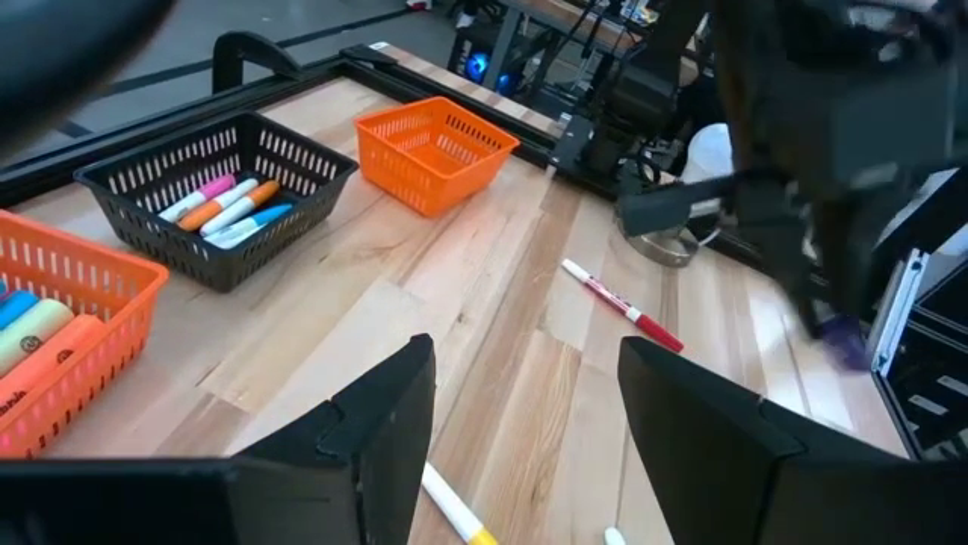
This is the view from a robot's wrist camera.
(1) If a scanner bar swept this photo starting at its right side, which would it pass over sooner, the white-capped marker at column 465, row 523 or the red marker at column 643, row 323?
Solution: The red marker.
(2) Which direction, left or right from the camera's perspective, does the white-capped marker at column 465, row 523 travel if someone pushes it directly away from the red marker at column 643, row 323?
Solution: Left.
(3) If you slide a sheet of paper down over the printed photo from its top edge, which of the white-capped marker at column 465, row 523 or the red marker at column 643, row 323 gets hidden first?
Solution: The red marker.
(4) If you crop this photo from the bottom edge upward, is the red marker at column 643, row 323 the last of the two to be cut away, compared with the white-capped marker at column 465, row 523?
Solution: Yes.
